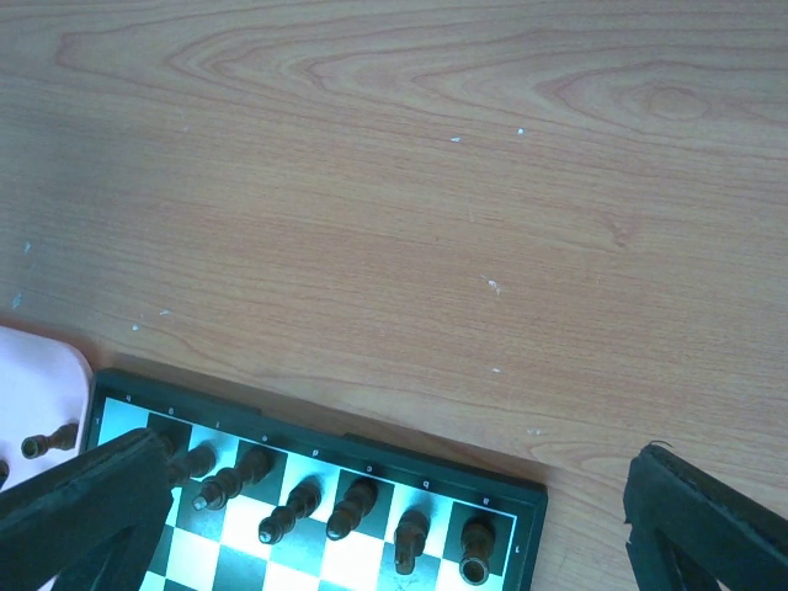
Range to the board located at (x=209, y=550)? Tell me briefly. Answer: 281 millimeters.
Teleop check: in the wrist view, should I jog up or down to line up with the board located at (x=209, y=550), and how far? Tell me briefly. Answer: Around 186 millimeters down, I think.
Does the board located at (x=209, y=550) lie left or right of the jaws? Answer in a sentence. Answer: I'm going with left.
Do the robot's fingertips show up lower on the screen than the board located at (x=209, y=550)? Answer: No.
